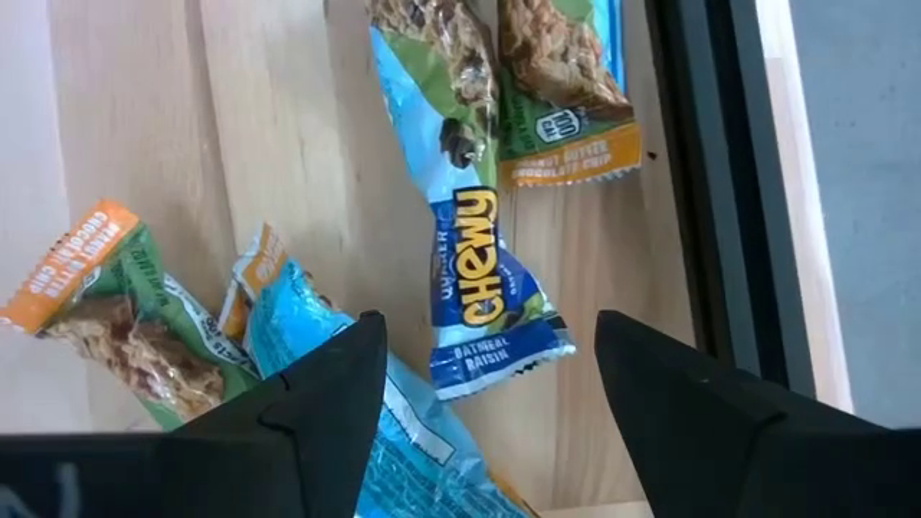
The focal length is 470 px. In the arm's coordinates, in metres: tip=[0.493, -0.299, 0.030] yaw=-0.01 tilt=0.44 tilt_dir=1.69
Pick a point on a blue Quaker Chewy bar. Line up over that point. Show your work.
Blue Quaker Chewy bar: at (500, 328)
Going straight down, the gripper lands at: (502, 331)
Error right in the picture ≈ -0.001 m
Error up in the picture ≈ 0.001 m
Picture right, in the arm's axes = (cos(yaw), sin(yaw)) = (cos(-0.01), sin(-0.01)) = (1.000, -0.010)
Picture up, in the arm's axes = (-sin(yaw), cos(yaw)) = (0.010, 1.000)
Move = error right × picture right + error up × picture up = -0.001 × (1.000, -0.010) + 0.001 × (0.010, 1.000) = (-0.001, 0.001) m
Target = tip + move = (0.493, -0.299) + (-0.001, 0.001) = (0.492, -0.298) m
Length of the move = √((-0.001)² + 0.001²) = 0.001 m
Lined up before the move (within 0.02 m)? 0.001 < 0.02, so yes
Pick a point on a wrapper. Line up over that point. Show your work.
Wrapper: at (97, 300)
Going straight down, the gripper lands at: (502, 331)
Error right in the picture ≈ -0.104 m
Error up in the picture ≈ 0.008 m
Picture right, in the arm's axes = (cos(yaw), sin(yaw)) = (cos(-0.01), sin(-0.01)) = (1.000, -0.010)
Picture up, in the arm's axes = (-sin(yaw), cos(yaw)) = (0.010, 1.000)
Move = error right × picture right + error up × picture up = -0.104 × (1.000, -0.010) + 0.008 × (0.010, 1.000) = (-0.104, 0.009) m
Target = tip + move = (0.493, -0.299) + (-0.104, 0.009) = (0.389, -0.290) m
Length of the move = √((-0.104)² + 0.009²) = 0.104 m
Lined up before the move (within 0.02 m)? 0.104 ≥ 0.02, so no
